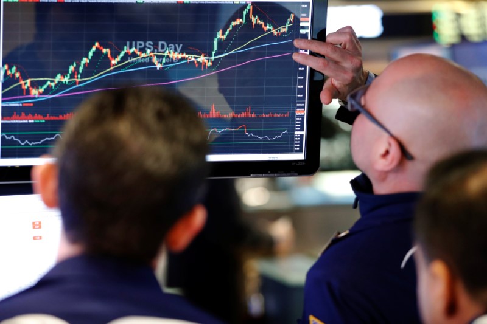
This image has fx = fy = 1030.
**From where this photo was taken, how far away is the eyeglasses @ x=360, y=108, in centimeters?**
The depth is 151.1 centimeters.

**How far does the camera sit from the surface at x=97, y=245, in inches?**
It's 44.0 inches away.

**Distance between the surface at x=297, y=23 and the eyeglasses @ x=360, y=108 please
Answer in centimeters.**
Approximately 16.0 centimeters.

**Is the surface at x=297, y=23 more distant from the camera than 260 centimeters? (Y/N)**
N

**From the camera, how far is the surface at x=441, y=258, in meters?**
Its depth is about 1.160 meters.

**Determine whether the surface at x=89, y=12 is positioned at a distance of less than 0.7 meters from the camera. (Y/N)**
N

